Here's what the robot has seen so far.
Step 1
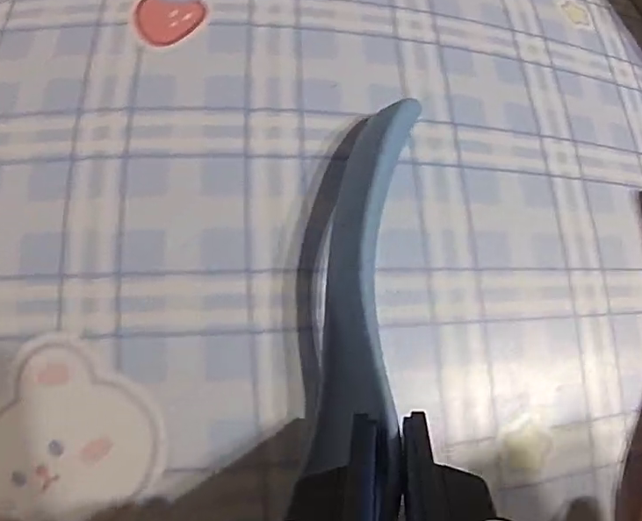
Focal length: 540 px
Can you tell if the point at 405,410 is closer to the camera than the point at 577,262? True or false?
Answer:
True
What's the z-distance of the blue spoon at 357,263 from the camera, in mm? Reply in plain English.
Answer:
It's about 139 mm away.
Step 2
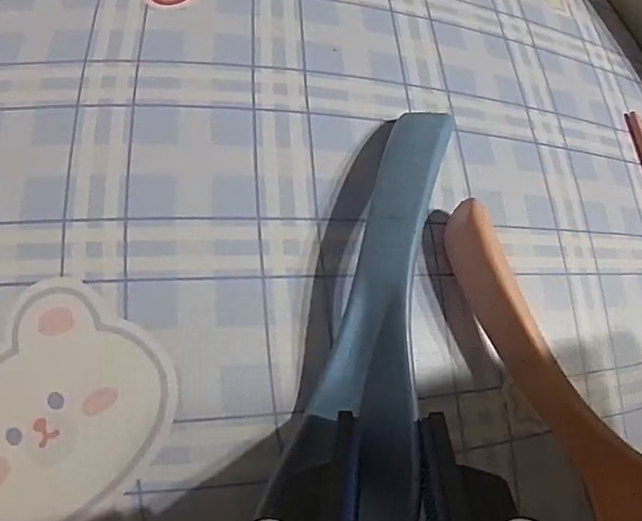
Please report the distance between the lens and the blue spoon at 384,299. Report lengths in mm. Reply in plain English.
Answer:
Estimated at 134 mm.
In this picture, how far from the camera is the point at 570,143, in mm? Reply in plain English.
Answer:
About 192 mm.
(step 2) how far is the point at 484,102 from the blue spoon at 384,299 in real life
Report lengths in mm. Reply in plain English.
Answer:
approx 93 mm
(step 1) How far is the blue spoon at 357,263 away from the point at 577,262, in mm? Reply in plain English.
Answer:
roughly 82 mm
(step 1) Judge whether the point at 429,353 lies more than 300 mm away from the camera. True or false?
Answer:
False
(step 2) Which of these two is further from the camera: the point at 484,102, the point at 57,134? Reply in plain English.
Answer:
The point at 484,102, it's more distant.
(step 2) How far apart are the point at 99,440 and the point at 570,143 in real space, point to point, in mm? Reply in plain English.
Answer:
Somewhere around 189 mm.
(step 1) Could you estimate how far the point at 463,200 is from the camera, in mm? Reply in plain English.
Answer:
I'd say 165 mm.
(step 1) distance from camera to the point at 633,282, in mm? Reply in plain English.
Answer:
Close to 172 mm.
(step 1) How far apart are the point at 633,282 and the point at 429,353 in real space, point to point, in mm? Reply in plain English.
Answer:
About 87 mm apart.
